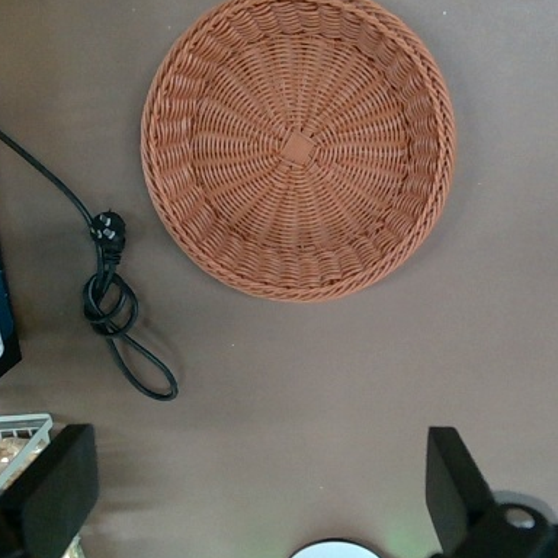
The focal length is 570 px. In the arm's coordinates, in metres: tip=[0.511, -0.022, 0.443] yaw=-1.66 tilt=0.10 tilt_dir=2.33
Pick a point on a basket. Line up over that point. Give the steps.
Basket: pixel (298, 124)
Where the gripper would land: (320, 206)
Offset right in the image ≈ -0.020 m
Offset up in the image ≈ 0.082 m
Image right, in the arm's axes = (cos(yaw), sin(yaw)) = (cos(-1.66), sin(-1.66)) = (-0.089, -0.996)
Image up, in the arm's axes = (-sin(yaw), cos(yaw)) = (0.996, -0.089)
Move = offset right · image right + offset up · image up = -0.020 · (-0.089, -0.996) + 0.082 · (0.996, -0.089) = (0.083, 0.013) m
Goal = tip + move = (0.511, -0.022) + (0.083, 0.013) = (0.594, -0.009) m
Length of the move = √(0.083² + 0.013²) = 0.084 m
Lined up before moving (within 0.02 m)? 0.084 ≥ 0.02, so no
